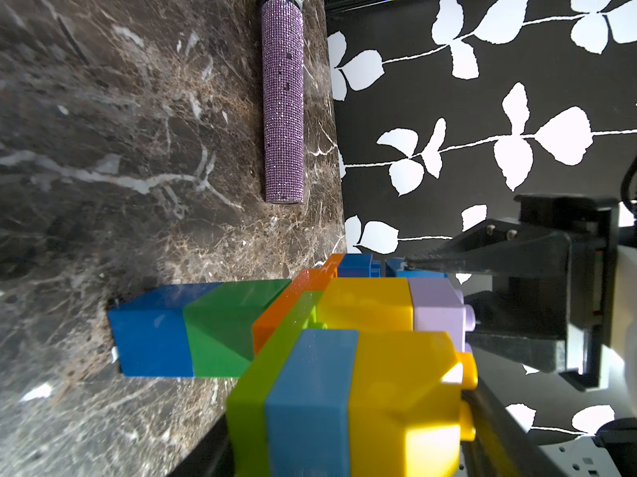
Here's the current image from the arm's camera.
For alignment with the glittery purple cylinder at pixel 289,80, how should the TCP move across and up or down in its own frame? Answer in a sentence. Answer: The sideways and vertical offset from the gripper's axis to the glittery purple cylinder at pixel 289,80 is 6.6 cm left and 9.3 cm up.
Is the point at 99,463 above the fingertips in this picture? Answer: No.
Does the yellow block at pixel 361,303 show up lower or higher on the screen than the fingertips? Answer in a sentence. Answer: The yellow block at pixel 361,303 is higher in the shot.
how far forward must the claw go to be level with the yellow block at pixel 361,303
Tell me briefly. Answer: The yellow block at pixel 361,303: 2.0 cm.
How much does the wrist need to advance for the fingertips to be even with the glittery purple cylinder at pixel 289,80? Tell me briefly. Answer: About 23.0 cm along the axis.
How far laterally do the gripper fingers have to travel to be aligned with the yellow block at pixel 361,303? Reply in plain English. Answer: 0.1 cm right to line up with the yellow block at pixel 361,303.
